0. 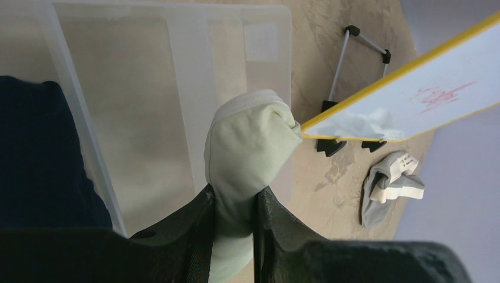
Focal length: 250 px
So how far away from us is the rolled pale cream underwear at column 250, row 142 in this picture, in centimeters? Its depth is about 11.6 cm.
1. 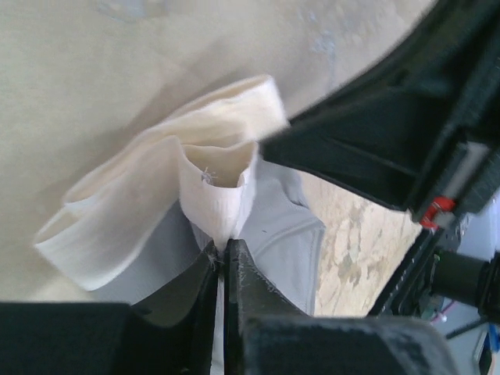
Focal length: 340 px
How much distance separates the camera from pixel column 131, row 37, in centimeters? Maybe 16.4 cm.
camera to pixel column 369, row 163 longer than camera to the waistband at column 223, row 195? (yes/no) yes
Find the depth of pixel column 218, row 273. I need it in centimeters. That's 11.5 cm.
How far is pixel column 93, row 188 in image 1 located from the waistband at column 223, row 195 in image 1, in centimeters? 7.1 cm
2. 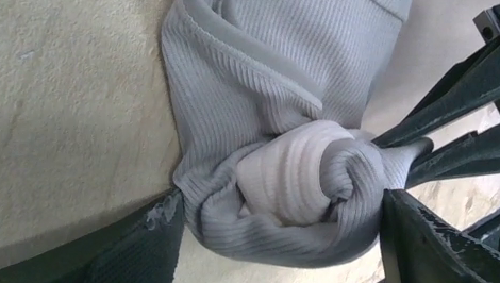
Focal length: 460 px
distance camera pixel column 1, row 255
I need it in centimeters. Maybe 12.6 cm.
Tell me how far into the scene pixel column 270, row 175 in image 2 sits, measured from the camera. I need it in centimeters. Close to 14.2 cm.
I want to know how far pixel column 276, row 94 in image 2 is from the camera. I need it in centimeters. Roughly 14.5 cm.
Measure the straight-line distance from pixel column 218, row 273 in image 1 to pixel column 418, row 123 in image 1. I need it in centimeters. About 10.9 cm, straight-line.
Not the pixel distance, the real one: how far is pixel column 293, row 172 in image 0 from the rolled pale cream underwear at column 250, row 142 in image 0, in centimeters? About 22.4 cm.
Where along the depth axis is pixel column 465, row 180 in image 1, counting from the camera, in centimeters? 13.7 cm.
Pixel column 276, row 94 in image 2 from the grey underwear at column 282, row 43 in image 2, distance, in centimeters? Close to 1.7 cm.
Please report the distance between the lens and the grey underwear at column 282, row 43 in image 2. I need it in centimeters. Looks like 14.7 cm.
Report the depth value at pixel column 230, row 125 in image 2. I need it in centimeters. Maybe 15.0 cm.
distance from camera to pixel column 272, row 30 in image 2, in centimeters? 14.5 cm from the camera.
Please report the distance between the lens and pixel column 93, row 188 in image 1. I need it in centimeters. Somewhere near 15.7 cm.
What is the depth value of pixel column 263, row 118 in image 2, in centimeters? I'd estimate 15.2 cm.
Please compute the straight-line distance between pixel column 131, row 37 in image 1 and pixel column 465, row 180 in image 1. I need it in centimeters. About 16.5 cm apart.
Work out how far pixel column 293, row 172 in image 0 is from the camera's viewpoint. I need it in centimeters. Around 33.0 cm.
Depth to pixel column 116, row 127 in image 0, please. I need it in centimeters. 17.7 cm from the camera.
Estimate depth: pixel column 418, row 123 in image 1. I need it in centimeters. 14.9 cm, roughly.
